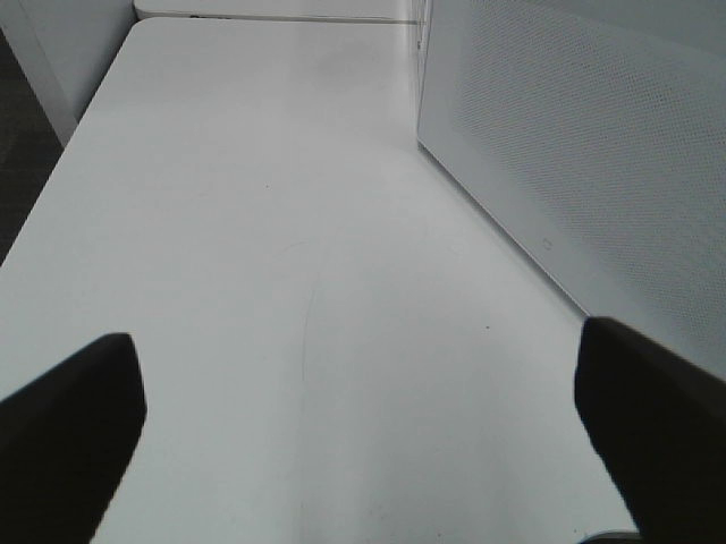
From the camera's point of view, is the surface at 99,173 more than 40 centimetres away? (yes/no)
Yes.
